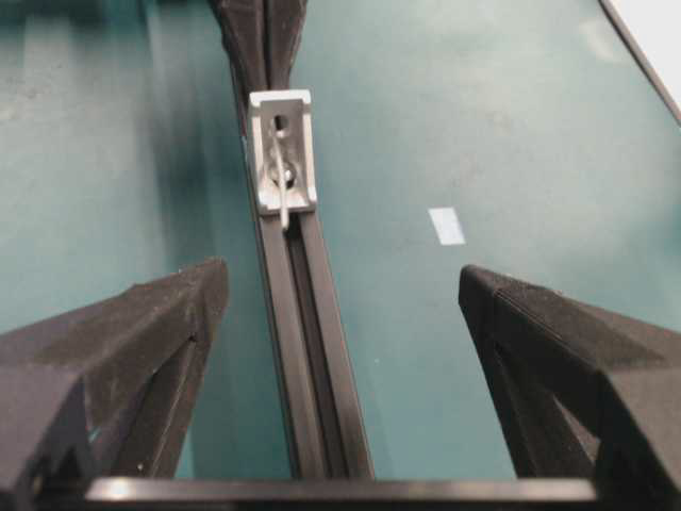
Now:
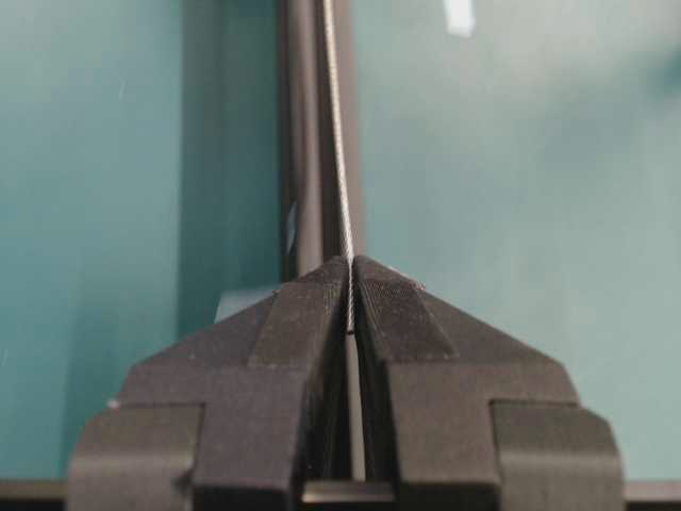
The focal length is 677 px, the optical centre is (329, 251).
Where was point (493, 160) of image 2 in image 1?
hidden
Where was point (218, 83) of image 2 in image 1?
[217, 371]
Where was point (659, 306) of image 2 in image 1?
out of view
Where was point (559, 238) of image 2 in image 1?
hidden
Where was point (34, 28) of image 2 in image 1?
hidden
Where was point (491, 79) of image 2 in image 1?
hidden
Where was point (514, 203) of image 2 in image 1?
hidden
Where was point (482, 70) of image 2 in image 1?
hidden
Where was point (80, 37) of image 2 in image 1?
hidden
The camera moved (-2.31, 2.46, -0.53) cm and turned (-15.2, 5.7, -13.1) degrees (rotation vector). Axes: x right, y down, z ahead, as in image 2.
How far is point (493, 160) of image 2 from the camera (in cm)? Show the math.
Same point in image 1: hidden, so can't triangulate
Depth by eye ≈ 25.1 cm
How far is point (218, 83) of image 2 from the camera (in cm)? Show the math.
Same point in image 1: (217, 371)
Lens distortion: small
Without the rotation = (217, 371) rotated by (15.2, -5.7, 13.1) degrees = (143, 155)
Shift in x = 143 − 218 = -75 px
Pixels from centre = 143 − 329 = -186 px
Depth = (focal length × move right − pixels from centre × move ahead) ÷ shift = (677 × (-2.31) − (-186) × (-0.53)) ÷ (-75) = (-1563.87 − 98.58) ÷ (-75) = -1662.45 ÷ (-75) = 22.2 cm
